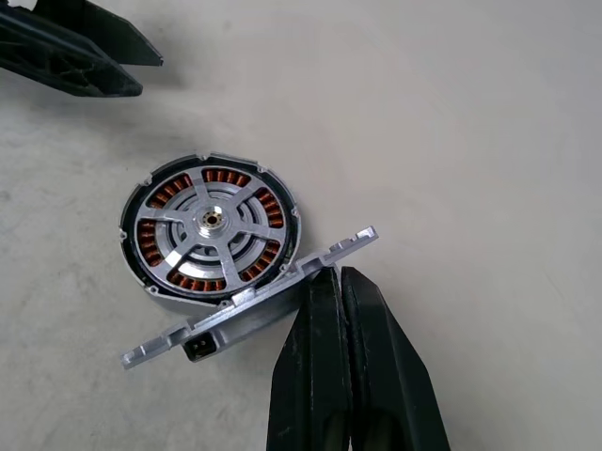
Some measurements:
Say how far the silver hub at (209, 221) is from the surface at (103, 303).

Roughly 69 mm.

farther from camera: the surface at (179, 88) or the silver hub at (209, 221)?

The surface at (179, 88).

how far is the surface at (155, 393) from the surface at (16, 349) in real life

Roughly 67 mm.

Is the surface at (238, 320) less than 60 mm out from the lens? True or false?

False.

